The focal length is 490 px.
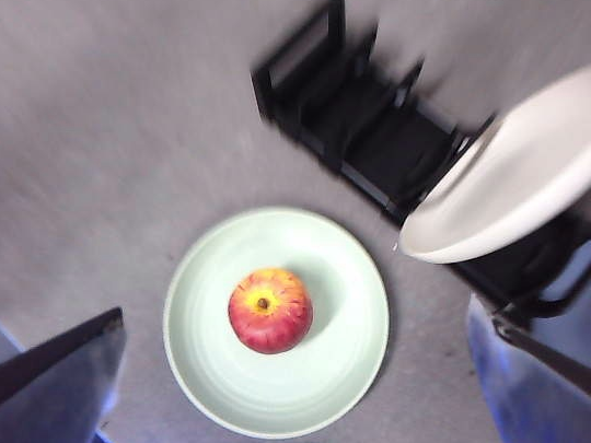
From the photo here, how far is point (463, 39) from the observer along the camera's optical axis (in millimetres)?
536

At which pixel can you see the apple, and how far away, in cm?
(268, 310), 39.2 cm

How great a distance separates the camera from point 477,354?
0.403ft

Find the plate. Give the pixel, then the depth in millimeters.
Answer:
[327,255], 463 millimeters

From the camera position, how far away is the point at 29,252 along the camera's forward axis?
0.485 metres

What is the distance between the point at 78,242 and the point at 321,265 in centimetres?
23.8

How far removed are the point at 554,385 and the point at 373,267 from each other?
0.352m

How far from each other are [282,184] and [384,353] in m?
0.191

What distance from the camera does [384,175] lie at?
48.9 centimetres

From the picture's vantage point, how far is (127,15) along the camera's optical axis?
56.4 centimetres

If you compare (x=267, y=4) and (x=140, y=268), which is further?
(x=267, y=4)

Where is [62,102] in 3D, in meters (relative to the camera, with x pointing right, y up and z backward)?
(-0.248, 0.127, -0.534)

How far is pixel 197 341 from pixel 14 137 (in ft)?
0.968

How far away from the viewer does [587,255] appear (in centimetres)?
43.6

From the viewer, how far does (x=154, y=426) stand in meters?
0.434

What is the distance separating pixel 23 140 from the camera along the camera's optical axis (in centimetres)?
52.1

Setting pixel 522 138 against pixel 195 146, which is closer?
pixel 522 138

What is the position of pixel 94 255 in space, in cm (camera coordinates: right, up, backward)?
(-19.5, -3.3, -48.2)

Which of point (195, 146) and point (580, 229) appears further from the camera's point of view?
point (195, 146)
